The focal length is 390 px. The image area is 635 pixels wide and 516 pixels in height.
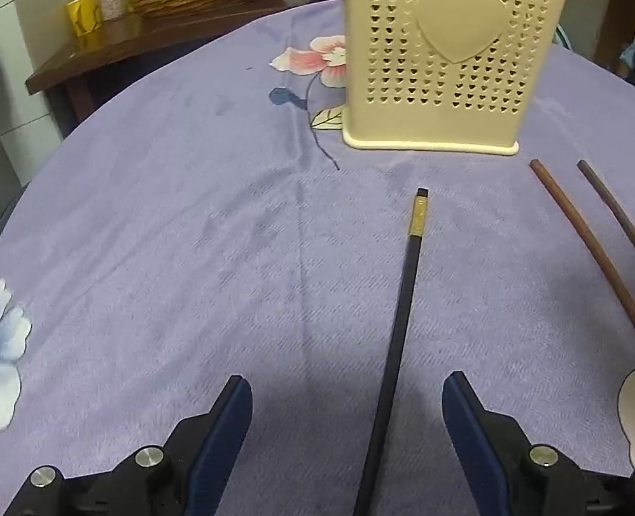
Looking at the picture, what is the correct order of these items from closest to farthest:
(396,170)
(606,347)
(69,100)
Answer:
1. (606,347)
2. (396,170)
3. (69,100)

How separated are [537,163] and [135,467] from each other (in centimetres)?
28.7

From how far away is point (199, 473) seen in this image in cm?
7.2

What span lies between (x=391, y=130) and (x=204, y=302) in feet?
0.54

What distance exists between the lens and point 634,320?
0.16 metres

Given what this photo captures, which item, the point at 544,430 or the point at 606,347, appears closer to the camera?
the point at 544,430

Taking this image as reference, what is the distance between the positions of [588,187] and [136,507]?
31.0cm

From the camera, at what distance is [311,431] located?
0.465 feet

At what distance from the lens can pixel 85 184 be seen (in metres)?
0.26

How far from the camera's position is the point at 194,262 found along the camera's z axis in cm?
20.0

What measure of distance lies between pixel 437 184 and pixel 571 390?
146 millimetres

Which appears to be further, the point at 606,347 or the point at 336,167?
the point at 336,167

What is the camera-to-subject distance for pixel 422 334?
16.8cm

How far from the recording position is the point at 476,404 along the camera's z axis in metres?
0.09

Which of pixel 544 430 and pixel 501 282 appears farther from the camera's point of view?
pixel 501 282

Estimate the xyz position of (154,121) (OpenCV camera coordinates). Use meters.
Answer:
(-0.145, -0.121, 0.309)

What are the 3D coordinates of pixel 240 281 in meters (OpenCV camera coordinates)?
(-0.038, 0.011, 0.191)

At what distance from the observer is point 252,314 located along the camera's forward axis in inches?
7.01

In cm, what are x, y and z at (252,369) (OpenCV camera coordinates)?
(-2.8, 4.7, 16.0)

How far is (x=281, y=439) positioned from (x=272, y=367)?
3.2 cm

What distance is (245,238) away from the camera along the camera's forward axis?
0.21 m

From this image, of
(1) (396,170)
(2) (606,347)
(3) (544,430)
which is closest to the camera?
(3) (544,430)

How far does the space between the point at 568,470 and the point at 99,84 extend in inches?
36.22
